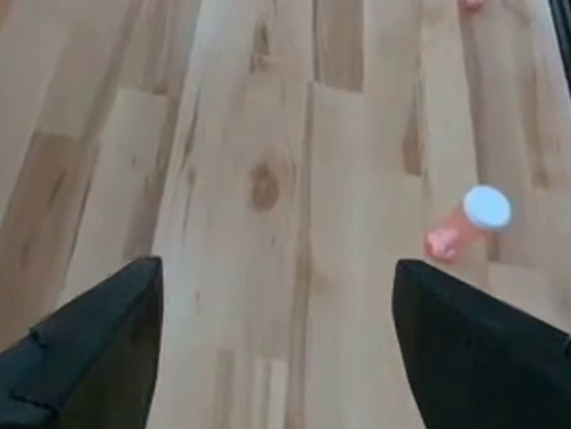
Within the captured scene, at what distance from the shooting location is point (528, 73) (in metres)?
0.53

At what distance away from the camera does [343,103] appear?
45.5cm

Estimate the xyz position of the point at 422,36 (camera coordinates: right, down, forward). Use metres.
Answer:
(0.113, -0.150, 0.512)

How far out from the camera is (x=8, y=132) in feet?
1.21

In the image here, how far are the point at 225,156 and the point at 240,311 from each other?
0.352ft

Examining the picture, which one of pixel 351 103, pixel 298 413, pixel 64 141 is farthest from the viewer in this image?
pixel 351 103

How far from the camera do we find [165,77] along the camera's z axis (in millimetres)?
421

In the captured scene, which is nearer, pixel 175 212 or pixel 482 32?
pixel 175 212

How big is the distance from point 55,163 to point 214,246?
0.11m

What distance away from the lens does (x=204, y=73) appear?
0.43 meters

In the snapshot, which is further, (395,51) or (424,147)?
(395,51)

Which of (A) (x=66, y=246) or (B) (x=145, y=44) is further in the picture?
(B) (x=145, y=44)

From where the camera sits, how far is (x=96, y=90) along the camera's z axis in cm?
40.1

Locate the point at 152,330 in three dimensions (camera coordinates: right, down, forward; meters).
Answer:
(-0.021, 0.018, 0.094)

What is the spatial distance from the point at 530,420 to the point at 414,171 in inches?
15.07

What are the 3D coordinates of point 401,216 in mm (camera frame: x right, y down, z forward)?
(78, 1, 424)

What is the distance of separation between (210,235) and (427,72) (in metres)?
0.24

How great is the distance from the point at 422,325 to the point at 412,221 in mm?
334

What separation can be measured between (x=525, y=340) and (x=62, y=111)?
365mm

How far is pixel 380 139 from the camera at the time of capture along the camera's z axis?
45.0 cm

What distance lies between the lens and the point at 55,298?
1.096ft

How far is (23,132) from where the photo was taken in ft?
1.22

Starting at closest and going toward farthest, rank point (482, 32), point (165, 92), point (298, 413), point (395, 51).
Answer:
point (298, 413) → point (165, 92) → point (395, 51) → point (482, 32)
